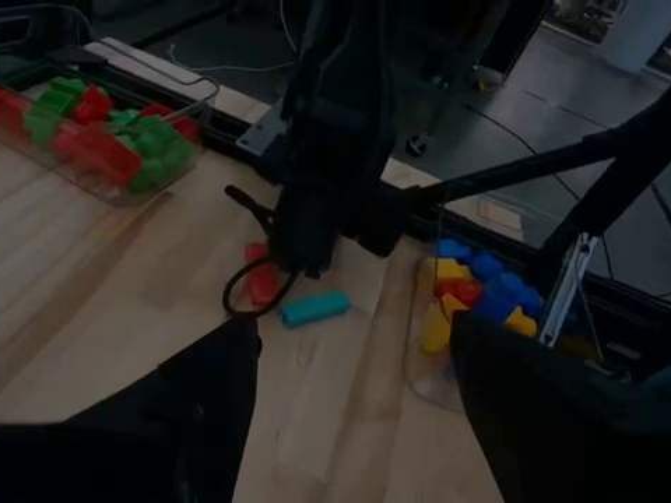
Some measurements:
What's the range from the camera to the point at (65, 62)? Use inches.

24 inches

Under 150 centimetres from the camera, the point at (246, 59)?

no

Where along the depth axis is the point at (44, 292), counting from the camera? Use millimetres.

382 millimetres

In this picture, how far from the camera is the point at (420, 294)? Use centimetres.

54 centimetres

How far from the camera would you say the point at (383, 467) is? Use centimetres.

37 centimetres

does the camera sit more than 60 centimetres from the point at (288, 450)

no

